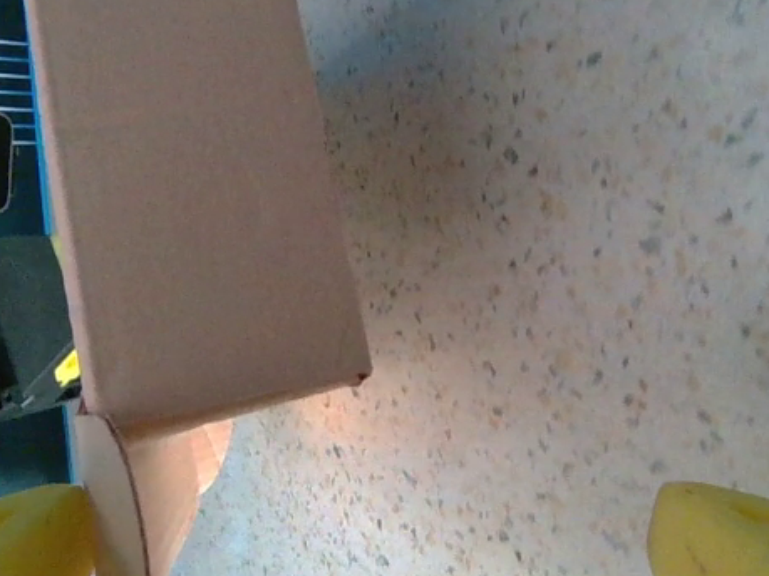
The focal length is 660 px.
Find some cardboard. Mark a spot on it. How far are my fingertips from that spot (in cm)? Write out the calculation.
Where the fingertips would meet: pixel (369, 516), depth ≈ 9.3 cm
Cardboard: pixel (213, 295), depth ≈ 9.2 cm
Forward = object depth − fingertip depth = 9.2 − 9.3 = -0.1 cm
Right of the fingertips ≈ -2.2 cm
Down from the fingertips ≈ -3.1 cm
Distance = √(forward² + right² + down²) = √((-0.1)² + (-2.2)² + (-3.1)²) = 3.8 cm
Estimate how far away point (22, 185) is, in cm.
72.6
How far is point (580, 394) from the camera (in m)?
0.141
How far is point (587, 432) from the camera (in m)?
0.140
